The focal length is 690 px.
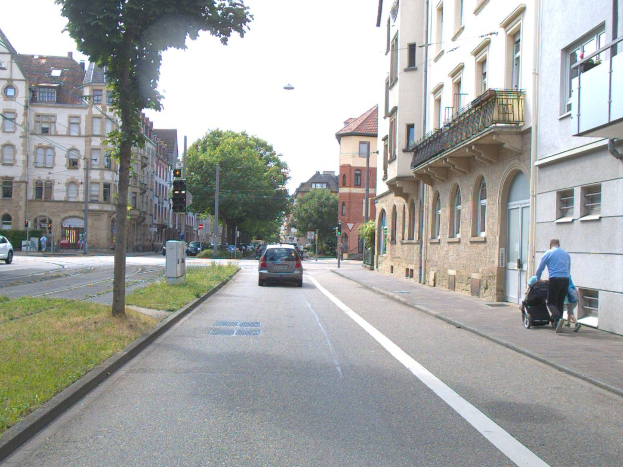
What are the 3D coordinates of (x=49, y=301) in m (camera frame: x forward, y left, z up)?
(16.28, 6.24, -1.54)

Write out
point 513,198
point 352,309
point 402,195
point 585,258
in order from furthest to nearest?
point 402,195, point 513,198, point 352,309, point 585,258

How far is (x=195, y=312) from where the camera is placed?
1588 cm

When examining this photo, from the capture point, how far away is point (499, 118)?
61.5 ft

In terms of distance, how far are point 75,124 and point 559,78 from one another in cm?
6955

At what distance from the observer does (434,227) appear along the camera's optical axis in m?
29.3

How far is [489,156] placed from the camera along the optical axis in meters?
20.7

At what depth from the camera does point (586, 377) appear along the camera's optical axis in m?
9.07

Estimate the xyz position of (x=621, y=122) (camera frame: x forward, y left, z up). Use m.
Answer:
(11.65, -5.09, 1.73)

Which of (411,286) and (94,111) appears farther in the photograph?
(94,111)

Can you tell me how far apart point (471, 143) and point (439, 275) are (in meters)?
7.85

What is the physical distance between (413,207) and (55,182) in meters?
54.6

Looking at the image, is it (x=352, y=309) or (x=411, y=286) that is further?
(x=411, y=286)

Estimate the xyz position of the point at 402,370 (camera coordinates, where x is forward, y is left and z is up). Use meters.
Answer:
(8.90, -1.16, -1.66)

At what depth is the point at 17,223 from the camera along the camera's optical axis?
247 ft

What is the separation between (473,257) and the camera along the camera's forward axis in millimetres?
23171

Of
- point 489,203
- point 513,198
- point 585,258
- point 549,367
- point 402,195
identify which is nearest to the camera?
point 549,367

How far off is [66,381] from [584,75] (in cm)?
1017

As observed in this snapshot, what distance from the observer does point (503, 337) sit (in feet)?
41.3

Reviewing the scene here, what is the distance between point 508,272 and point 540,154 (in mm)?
4125

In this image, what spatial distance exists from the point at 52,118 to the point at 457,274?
6405cm

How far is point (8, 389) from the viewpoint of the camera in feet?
21.7
